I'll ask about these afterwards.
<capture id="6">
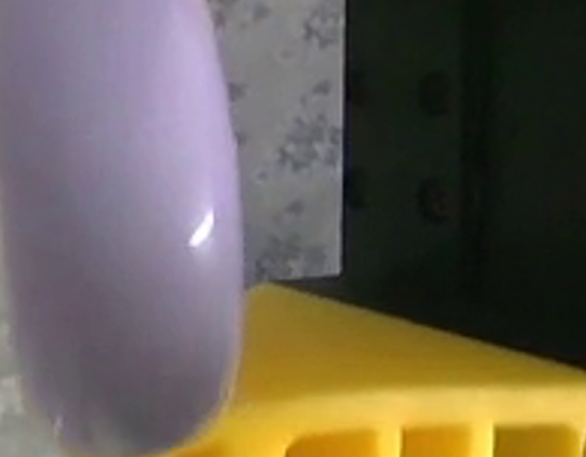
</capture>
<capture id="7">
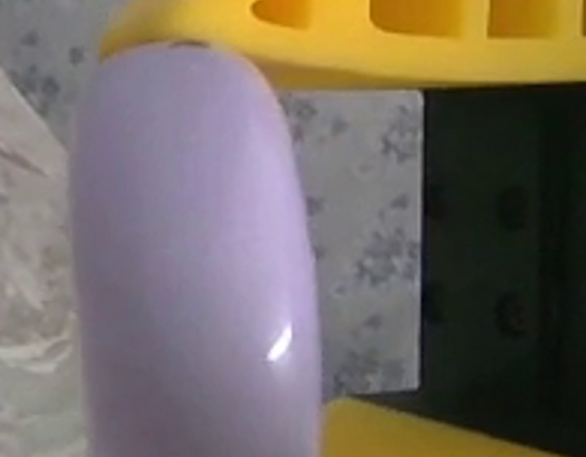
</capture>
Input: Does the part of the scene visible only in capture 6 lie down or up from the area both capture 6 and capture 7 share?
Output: down
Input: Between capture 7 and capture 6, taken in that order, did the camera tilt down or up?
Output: down
